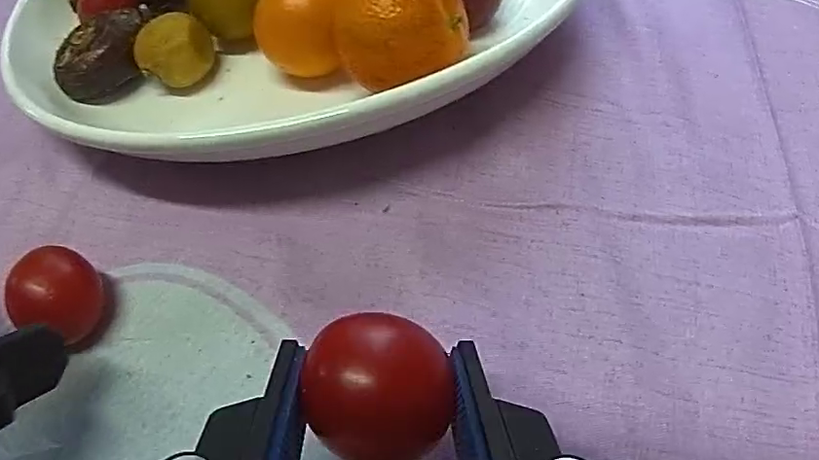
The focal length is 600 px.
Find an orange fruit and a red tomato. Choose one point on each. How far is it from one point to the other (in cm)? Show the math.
Orange fruit: at (400, 20), depth ≈ 16.3 cm
Red tomato: at (378, 398), depth ≈ 10.1 cm
Gap in the image plane ≈ 8.6 cm
Depth gap = 16.3 - 10.1 = 6.2 cm
Total distance = √(gap in the image plane² + depth gap²) = √(8.6² + 6.2²) = 10.6 cm
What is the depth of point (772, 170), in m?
0.168
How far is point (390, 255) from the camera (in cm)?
16.8
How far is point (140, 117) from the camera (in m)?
0.205
